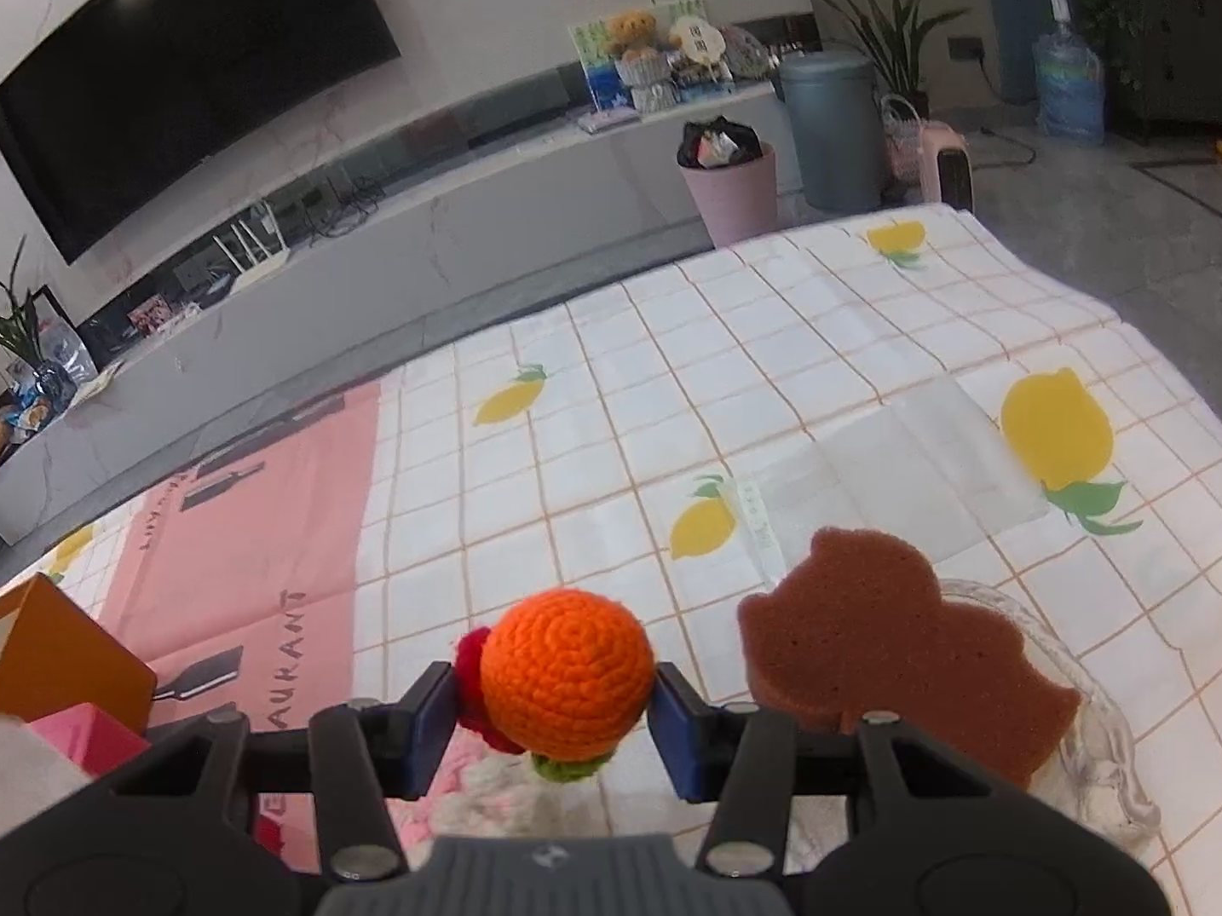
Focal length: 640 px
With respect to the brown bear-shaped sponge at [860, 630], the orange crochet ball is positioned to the left in the frame.
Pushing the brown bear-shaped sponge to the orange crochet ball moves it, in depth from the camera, closer
